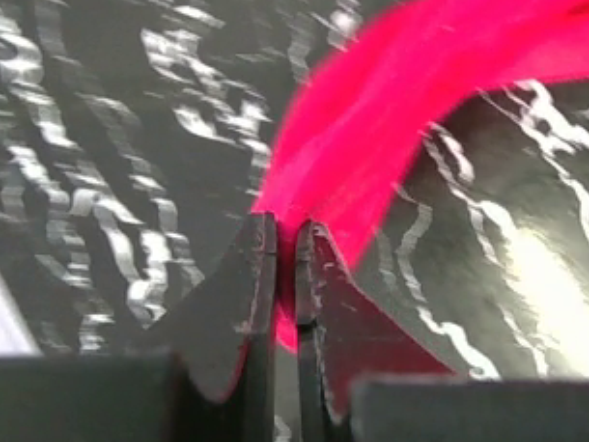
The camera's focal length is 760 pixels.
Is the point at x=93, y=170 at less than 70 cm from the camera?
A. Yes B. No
A
